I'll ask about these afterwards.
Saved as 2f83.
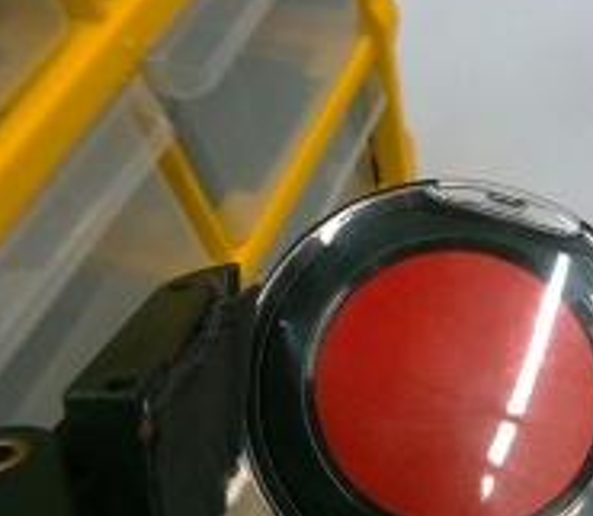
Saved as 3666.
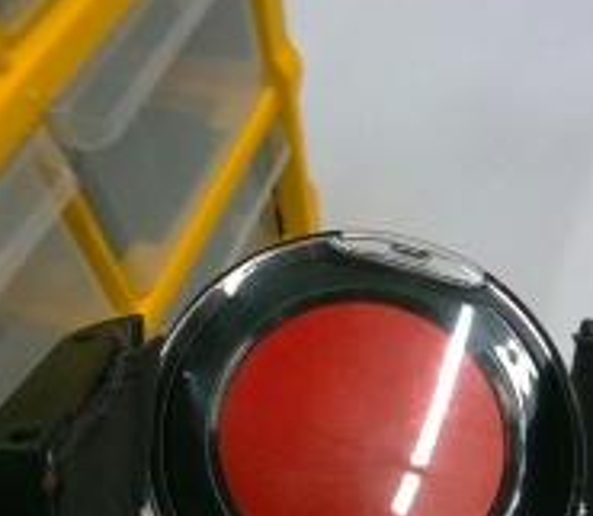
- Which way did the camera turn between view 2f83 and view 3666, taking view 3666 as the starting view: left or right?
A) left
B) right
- A
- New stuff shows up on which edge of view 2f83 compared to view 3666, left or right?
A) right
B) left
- B
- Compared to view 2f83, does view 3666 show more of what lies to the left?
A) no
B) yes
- A
